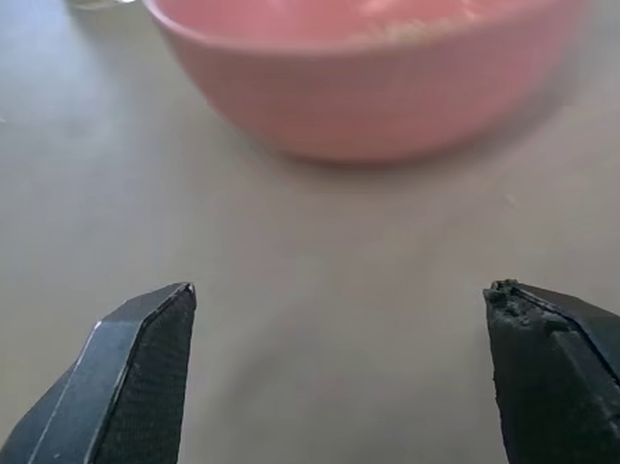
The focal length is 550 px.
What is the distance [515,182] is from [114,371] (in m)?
0.13

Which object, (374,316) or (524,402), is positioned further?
(374,316)

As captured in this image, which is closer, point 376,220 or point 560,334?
point 560,334

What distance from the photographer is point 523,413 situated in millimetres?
80

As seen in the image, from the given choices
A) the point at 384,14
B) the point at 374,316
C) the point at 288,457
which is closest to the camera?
the point at 288,457

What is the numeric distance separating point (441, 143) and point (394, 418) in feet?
0.29

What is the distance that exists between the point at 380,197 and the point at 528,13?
2.43 inches

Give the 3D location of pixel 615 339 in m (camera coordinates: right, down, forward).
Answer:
(0.039, 0.014, 0.071)

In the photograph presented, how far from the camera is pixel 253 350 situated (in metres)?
0.13

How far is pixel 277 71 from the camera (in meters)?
0.13

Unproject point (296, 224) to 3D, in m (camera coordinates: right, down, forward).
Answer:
(-0.004, -0.002, 0.162)

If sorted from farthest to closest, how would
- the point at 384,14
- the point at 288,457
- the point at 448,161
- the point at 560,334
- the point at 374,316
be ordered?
the point at 384,14, the point at 448,161, the point at 374,316, the point at 288,457, the point at 560,334

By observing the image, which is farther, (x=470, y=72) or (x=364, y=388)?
(x=470, y=72)

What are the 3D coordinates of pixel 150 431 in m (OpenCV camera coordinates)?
(-0.021, 0.027, 0.071)

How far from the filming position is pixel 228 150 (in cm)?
19.5

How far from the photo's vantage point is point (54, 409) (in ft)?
0.20

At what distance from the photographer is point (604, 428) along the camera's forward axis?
0.06m

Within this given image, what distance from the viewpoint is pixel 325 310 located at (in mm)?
135

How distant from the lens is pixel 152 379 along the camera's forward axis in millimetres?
74

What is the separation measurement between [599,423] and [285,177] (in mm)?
129

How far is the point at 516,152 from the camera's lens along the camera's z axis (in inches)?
6.60

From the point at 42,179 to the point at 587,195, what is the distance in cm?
18.6
